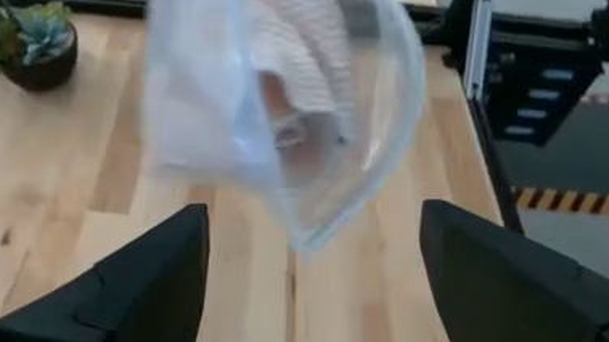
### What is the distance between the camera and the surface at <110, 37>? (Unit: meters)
0.708 m

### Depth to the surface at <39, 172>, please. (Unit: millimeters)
558 mm

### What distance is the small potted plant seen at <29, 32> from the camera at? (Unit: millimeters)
556 mm

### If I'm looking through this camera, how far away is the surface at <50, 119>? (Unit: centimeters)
60.4 cm

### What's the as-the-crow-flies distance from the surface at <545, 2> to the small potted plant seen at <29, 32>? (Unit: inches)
104.0 in

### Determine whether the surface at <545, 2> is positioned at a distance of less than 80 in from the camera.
no

